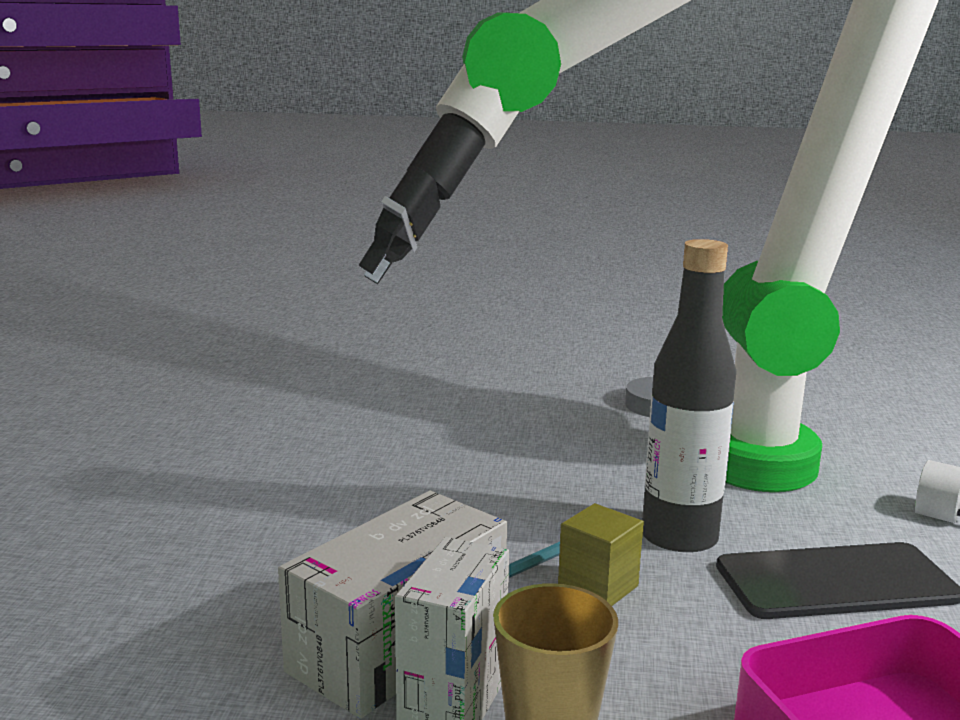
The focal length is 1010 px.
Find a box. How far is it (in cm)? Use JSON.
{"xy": [360, 594], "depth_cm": 57.0}
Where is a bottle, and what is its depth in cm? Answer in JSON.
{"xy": [691, 411], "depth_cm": 73.0}
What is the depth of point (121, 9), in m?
2.125
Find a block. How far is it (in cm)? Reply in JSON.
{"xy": [601, 552], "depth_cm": 68.0}
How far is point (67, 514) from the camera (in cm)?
80.8
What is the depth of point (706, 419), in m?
0.732
